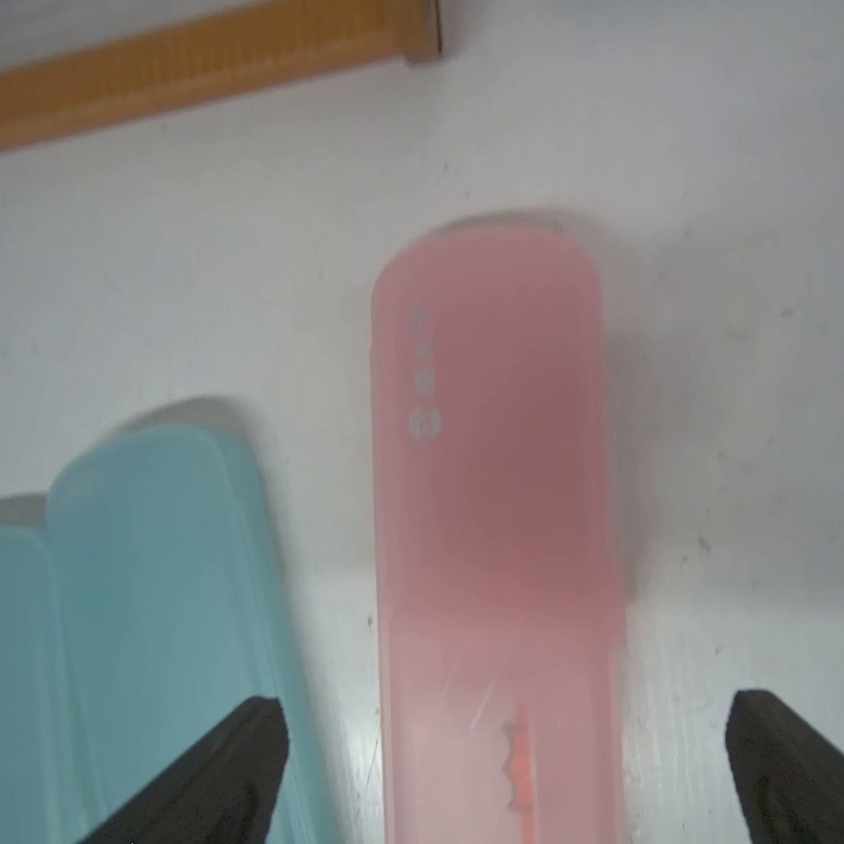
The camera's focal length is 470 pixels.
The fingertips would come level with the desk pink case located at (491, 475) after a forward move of 0.07 m.
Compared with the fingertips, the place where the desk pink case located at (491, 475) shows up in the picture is higher.
